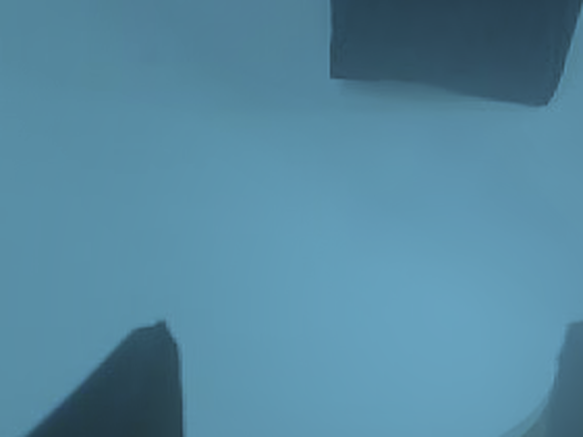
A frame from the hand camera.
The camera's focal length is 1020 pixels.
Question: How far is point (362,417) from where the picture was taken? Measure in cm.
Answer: 45.9 cm

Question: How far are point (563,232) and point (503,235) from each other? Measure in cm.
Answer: 3.0 cm

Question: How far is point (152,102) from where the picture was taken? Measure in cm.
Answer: 57.7 cm

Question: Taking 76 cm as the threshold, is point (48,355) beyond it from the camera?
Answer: nope

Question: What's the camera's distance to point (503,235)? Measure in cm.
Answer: 50.9 cm

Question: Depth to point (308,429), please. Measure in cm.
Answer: 45.8 cm

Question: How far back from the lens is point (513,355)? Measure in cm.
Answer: 47.0 cm

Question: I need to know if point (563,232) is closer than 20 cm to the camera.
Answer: nope

